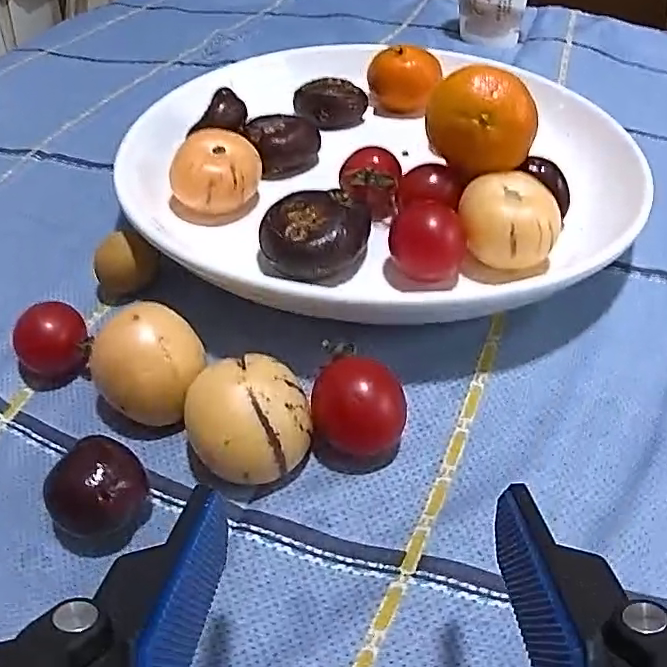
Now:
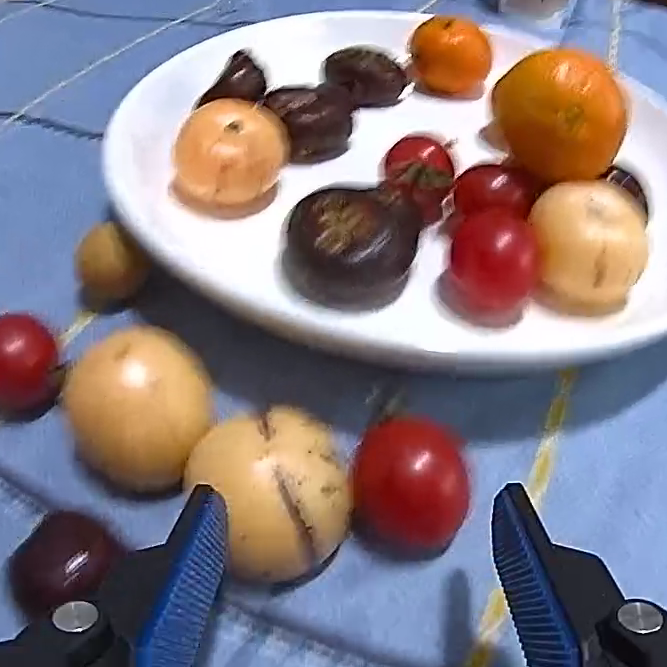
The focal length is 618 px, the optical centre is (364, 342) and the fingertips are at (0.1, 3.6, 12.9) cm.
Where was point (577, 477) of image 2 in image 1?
[502, 408]
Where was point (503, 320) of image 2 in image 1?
[438, 283]
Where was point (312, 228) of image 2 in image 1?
[281, 224]
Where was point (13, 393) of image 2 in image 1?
[48, 363]
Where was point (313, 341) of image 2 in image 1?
[284, 305]
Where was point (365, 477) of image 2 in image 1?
[324, 403]
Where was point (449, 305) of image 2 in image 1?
[393, 275]
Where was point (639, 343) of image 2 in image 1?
[546, 291]
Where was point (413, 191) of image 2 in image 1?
[365, 191]
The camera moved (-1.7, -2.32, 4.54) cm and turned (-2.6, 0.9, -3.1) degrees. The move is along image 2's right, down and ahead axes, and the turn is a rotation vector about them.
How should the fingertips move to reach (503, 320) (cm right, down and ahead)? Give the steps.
In image 1: (438, 283)
Lens distortion: small
With the camera's turn undone = (438, 283) rotated by (2.6, -0.9, 3.1) degrees = (432, 259)
Shift in x = 432 − 503 = -71 px
Pixels from centre = 432 − 364 = 68 px
Depth = (focal length × move right − pixels from centre × move ahead) / shift = (618 × (-1.7) − 68 × 4.54) / (-71) = (-1050.6 − 308.72) / (-71) = -1359.32 / (-71) = 19.1 cm
Right of the camera = (x − centre x) × depth / focal length = (503 − 364) × 19.1 / 618 = 4.3 cm
Down from the camera = (y − centre y) × depth / focal length = (320 − 342) × 19.1 / 618 = -0.7 cm
From the fingertips = (right, down, depth) − fingertips = (4.3, -0.7, 19.1) − (0.1, 3.6, 12.9) = (4.2, -4.3, 6.2) cm
Is that point where the fingertips would close? no
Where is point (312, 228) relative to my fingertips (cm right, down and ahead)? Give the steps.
In image 1: (281, 224)
Lens distortion: small
With the camera's turn undone = (281, 224) rotated by (2.6, -0.9, 3.1) degrees = (278, 190)
Shift in y = 190 − 228 = -38 px
Pixels from centre = 190 − 342 = -152 px
Depth = (focal length × move down − pixels from centre × move ahead) / shift = (618 × (-2.32) − (-152) × 4.54) / (-38) = (-1433.76 − (-690.08)) / (-38) = -743.68 / (-38) = 19.6 cm
Right of the camera = (x − centre x) × depth / focal length = (312 − 364) × 19.6 / 618 = -1.6 cm
Down from the camera = (y − centre y) × depth / focal length = (228 − 342) × 19.6 / 618 = -3.6 cm
From the fingertips = (right, down, depth) − fingertips = (-1.6, -3.6, 19.6) − (0.1, 3.6, 12.9) = (-1.7, -7.2, 6.7) cm
Is that point where the fingertips would close? no
